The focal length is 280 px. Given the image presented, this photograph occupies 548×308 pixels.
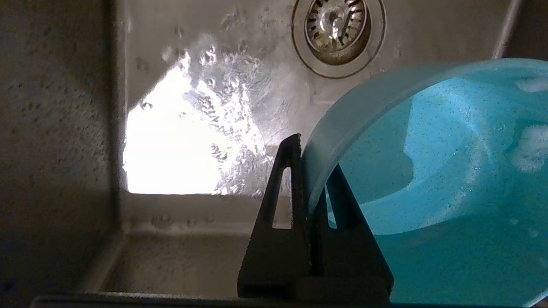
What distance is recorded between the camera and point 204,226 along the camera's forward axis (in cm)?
34.3

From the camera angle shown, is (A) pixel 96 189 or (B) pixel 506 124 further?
(A) pixel 96 189

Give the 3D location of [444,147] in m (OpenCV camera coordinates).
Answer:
(0.095, -0.005, 0.153)

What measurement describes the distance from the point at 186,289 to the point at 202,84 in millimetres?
218

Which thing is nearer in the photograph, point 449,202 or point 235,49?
point 449,202

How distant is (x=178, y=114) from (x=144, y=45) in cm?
7.8

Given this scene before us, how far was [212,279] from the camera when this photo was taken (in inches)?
11.58

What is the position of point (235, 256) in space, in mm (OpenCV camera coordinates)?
(-44, 117, 321)

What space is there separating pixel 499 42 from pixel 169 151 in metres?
0.436

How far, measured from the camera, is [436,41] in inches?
13.35

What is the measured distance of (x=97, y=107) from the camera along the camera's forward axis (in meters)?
0.252

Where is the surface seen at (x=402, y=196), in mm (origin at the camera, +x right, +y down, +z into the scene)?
(78, 25, 167)

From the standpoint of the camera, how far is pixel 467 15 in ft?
1.113

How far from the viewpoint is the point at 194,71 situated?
302 mm

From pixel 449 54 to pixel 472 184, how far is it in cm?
26.3

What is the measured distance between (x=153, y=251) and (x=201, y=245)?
54mm

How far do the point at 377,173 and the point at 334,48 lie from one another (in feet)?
0.715

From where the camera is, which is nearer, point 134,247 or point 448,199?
point 448,199

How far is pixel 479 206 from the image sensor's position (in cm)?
15.6

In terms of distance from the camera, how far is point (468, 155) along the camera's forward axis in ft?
0.497

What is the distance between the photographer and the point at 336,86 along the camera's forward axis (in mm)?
339
